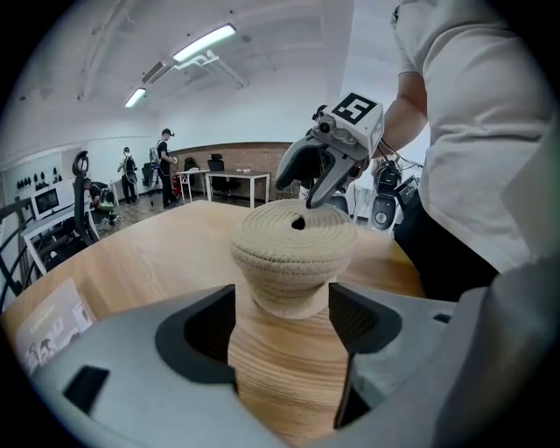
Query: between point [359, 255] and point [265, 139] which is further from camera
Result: Point [265, 139].
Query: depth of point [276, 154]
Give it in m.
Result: About 2.68 m.
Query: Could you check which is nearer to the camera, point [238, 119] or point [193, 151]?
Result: Point [238, 119].
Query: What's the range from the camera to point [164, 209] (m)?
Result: About 2.36 m.
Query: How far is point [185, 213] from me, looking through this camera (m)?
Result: About 0.42 m.
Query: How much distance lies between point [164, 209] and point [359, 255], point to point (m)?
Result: About 3.48 m.
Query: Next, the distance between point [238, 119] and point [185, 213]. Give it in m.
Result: About 3.14 m.
